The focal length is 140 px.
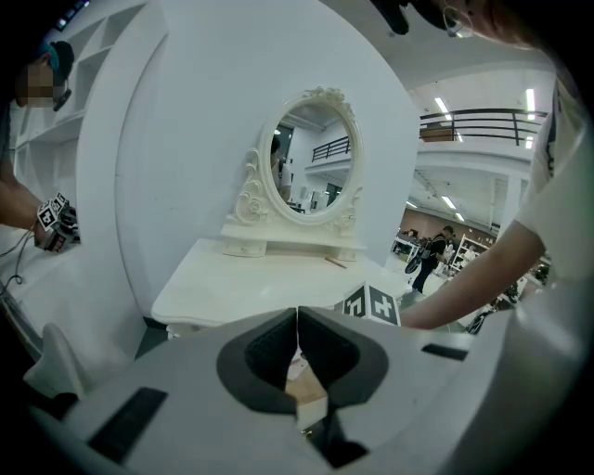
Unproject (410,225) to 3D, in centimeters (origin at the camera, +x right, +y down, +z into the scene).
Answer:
(415.3, -42.7, 420.7)

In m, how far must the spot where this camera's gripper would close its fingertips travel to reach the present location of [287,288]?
0.327

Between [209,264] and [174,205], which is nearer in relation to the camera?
[209,264]

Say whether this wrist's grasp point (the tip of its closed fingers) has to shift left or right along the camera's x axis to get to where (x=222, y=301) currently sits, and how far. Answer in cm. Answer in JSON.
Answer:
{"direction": "left", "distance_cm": 18.5}

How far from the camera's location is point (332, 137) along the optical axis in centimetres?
63.7

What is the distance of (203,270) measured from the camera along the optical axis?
1.282ft

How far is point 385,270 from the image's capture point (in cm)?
71.1

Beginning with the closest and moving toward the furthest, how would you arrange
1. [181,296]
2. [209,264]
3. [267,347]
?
[267,347] < [181,296] < [209,264]

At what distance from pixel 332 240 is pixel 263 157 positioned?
51.6cm

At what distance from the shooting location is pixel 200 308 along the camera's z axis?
0.262m

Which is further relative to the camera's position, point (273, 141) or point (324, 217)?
point (324, 217)

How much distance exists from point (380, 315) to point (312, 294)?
0.915ft

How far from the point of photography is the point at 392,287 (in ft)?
1.773

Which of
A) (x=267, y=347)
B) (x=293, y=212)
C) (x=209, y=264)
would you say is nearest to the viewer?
(x=267, y=347)

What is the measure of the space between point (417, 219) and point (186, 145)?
602.6 cm

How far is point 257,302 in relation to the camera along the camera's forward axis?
332 millimetres

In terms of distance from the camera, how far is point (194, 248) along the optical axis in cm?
49.5

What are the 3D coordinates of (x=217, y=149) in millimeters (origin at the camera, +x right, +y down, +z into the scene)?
(-336, -382, 503)

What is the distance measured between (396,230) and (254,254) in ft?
3.706

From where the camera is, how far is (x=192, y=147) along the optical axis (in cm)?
46.4

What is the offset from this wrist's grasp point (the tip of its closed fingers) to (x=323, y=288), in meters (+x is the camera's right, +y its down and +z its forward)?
(0.088, 0.118, 0.346)

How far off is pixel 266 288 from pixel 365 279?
0.432 meters

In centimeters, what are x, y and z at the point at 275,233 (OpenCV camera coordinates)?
(-8.8, -1.9, 61.2)

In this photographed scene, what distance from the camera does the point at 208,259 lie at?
454 mm

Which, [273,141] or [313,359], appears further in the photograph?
[273,141]

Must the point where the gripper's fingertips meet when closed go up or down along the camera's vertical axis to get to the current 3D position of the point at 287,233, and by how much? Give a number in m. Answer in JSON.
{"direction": "up", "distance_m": 0.074}

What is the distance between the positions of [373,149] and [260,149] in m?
0.673
